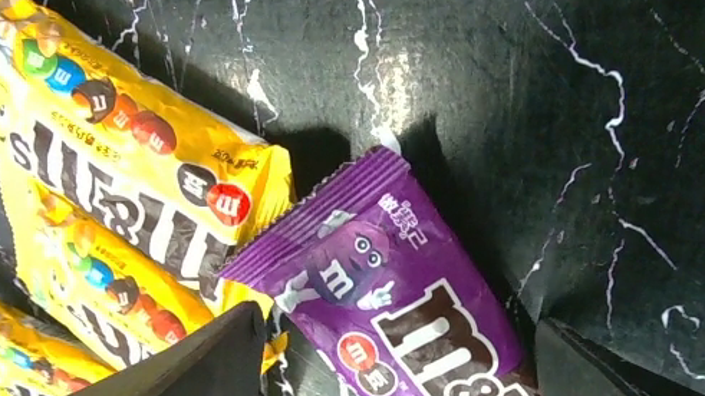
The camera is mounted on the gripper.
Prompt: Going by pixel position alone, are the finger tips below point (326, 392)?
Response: no

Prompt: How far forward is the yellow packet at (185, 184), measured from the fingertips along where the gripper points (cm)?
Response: 2.8 cm

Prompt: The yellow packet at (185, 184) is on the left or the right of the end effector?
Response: left

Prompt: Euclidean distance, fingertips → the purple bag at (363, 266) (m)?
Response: 0.024 m

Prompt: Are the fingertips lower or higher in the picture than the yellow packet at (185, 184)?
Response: lower

